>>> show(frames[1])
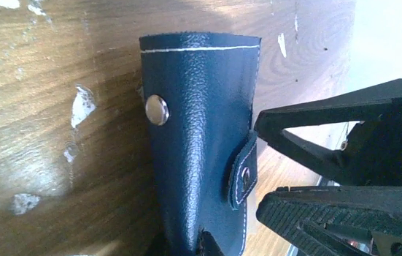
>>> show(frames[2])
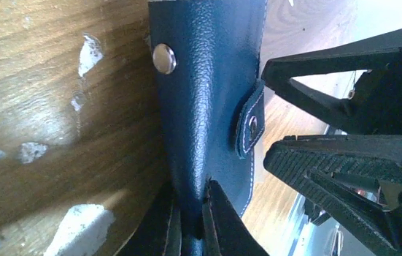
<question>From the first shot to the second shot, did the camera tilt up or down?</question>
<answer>down</answer>
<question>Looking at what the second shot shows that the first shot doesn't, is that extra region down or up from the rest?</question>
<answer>down</answer>
